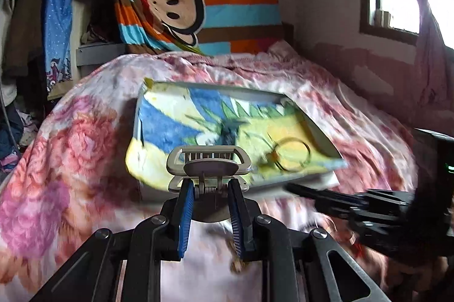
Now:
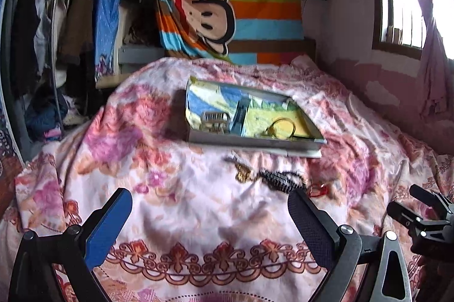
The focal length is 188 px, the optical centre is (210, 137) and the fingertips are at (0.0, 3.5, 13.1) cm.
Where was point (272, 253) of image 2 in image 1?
out of view
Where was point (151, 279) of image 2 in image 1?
out of view
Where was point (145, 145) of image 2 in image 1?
[69, 227]
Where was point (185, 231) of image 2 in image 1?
out of view
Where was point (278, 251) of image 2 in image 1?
out of view
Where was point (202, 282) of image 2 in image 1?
out of view
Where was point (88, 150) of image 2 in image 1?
[1, 240]
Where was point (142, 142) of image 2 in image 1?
[66, 220]
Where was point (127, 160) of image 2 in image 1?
[48, 262]
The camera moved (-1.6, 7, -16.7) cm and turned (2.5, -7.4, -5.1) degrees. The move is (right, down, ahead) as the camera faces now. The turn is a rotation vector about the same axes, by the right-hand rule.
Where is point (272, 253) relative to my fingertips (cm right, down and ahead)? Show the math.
In image 1: out of view, so can't triangulate
Depth by eye ~ 14.7 cm
Right of the camera ~ 6.0 cm
Down from the camera ~ 11.1 cm
Offset = (right, down, depth) - fingertips = (6.0, 11.1, 14.7) - (0.0, 3.5, 13.1) = (6.0, 7.6, 1.6) cm
Between the fingers? no
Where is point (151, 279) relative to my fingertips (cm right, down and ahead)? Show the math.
In image 1: out of view, so can't triangulate
Depth by eye ~ 14.2 cm
Right of the camera ~ -5.9 cm
Down from the camera ~ 14.4 cm
Offset = (right, down, depth) - fingertips = (-5.9, 14.4, 14.2) - (0.0, 3.5, 13.1) = (-5.9, 10.9, 1.1) cm
Between the fingers? no
